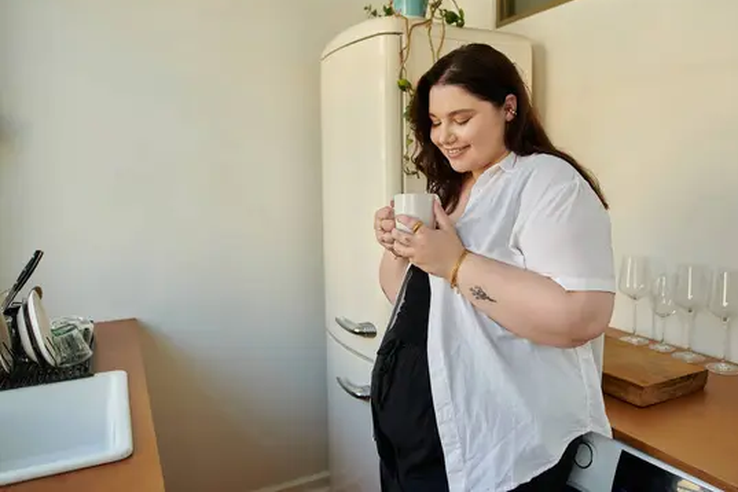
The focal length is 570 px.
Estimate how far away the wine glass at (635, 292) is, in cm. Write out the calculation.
Endpoints: (634, 256), (634, 344)
True size ~ 24.6 cm
Size in pixels = 344 - 256 = 88 px
Distance from the camera = focal length * true size / size in pixels = 570 * 24.6 / 88 = 159.3 cm
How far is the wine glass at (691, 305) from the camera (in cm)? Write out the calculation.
Endpoints: (691, 264), (688, 362)
True size ~ 25.1 cm
Size in pixels = sqrt((691 - 688)**2 + (362 - 264)**2) = 98 px
Distance from the camera = focal length * true size / size in pixels = 570 * 25.1 / 98 = 146.0 cm
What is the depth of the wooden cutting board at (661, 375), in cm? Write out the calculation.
Endpoints: (603, 350), (705, 385)
True size ~ 22.9 cm
Size in pixels = sqrt((705 - 603)**2 + (385 - 350)**2) = 108 px
Distance from the camera = focal length * true size / size in pixels = 570 * 22.9 / 108 = 120.9 cm
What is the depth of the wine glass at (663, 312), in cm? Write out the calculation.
Endpoints: (664, 273), (662, 352)
True size ~ 21.0 cm
Size in pixels = sqrt((664 - 662)**2 + (352 - 273)**2) = 79 px
Distance from the camera = focal length * true size / size in pixels = 570 * 21.0 / 79 = 151.5 cm
